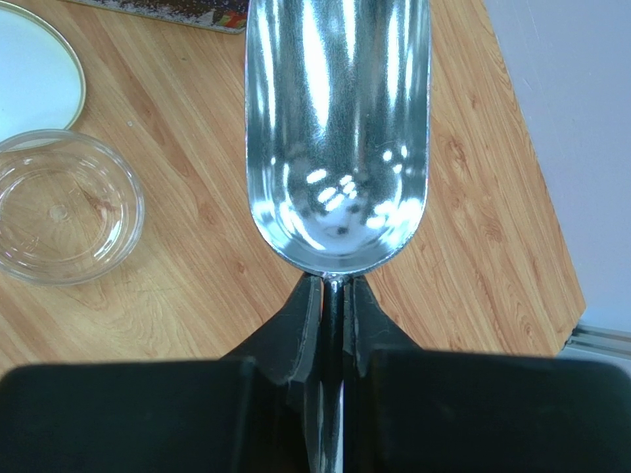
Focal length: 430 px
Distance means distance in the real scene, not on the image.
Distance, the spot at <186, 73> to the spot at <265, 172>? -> About 238 millimetres, straight-line.
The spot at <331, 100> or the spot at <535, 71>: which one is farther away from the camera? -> I think the spot at <535, 71>.
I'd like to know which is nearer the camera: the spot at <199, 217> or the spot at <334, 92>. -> The spot at <334, 92>, I think.
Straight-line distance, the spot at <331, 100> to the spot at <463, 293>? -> Best guess: 429 millimetres.
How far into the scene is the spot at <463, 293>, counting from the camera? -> I'd say 497 millimetres.
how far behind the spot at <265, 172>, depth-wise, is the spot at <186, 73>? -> The spot at <186, 73> is farther by 198 millimetres.
